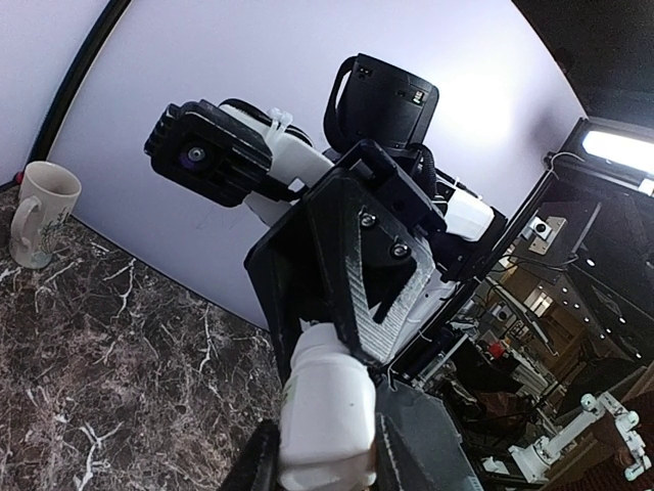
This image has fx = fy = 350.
the spot at (407,99) z distance from camera (centimeters):
21
the spot at (435,419) z distance from camera (centimeters):
85
the spot at (231,140) z distance from camera (centimeters):
14
